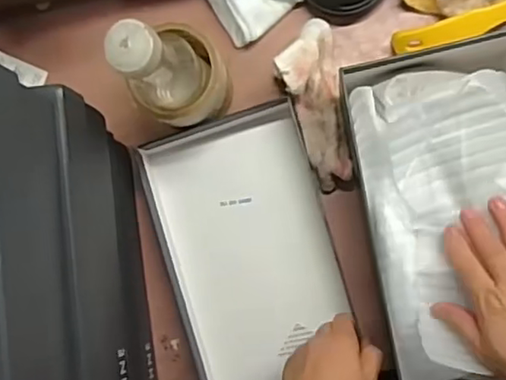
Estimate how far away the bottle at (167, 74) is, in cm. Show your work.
Opposite edges: (111, 67), (225, 67)
Actual size ≈ 9.8 cm
Apparent size = 225 - 111 = 114 px
Focal length ≈ 610 px
Depth = focal length * actual size / apparent size = 610 * 9.8 / 114 = 52.4 cm
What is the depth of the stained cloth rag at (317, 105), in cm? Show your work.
Opposite edges: (305, 23), (330, 192)
Actual size ≈ 16.2 cm
Apparent size = sqrt((330 - 305)^2 + (192 - 23)^2) = 171 px
Depth = focal length * actual size / apparent size = 610 * 16.2 / 171 = 57.8 cm
